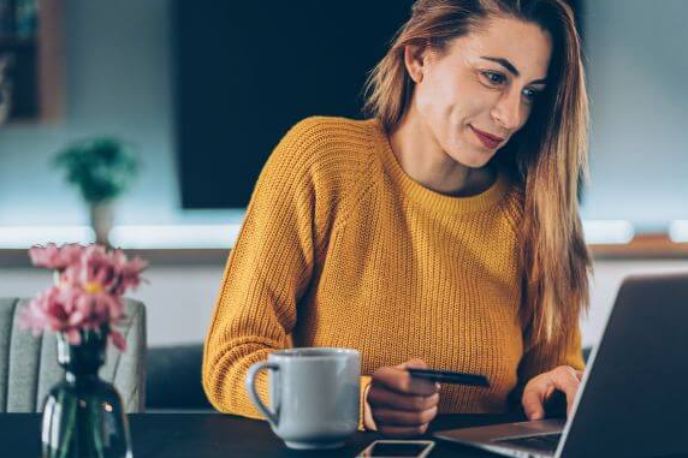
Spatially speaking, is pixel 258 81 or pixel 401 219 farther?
pixel 258 81

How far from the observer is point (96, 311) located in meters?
0.76

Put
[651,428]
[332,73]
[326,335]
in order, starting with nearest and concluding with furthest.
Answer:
[651,428] → [326,335] → [332,73]

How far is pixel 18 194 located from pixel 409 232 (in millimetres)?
2553

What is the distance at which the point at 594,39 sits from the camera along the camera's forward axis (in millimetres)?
3415

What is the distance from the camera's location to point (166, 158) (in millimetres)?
3538

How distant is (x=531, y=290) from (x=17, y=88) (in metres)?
2.62

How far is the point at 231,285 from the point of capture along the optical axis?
1248 millimetres

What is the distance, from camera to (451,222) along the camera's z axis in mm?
1415

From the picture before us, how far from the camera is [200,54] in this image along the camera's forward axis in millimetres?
3361

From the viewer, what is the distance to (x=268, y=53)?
3362mm

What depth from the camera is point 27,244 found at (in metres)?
3.44

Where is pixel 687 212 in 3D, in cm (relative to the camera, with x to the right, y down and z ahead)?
(123, -6, 337)

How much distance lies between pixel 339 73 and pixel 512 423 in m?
2.44

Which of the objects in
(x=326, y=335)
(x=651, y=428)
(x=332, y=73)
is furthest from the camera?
(x=332, y=73)

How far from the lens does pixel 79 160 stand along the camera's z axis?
128 inches

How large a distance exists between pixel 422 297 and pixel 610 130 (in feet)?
7.44

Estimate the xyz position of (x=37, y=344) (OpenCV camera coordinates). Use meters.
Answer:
(-0.48, 0.18, 1.49)

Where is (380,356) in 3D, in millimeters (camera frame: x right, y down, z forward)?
(50, 175, 1293)

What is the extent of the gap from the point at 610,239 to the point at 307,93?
3.93 feet

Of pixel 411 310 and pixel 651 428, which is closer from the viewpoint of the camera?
pixel 651 428

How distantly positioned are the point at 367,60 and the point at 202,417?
7.88 feet

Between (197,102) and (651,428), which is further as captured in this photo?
(197,102)
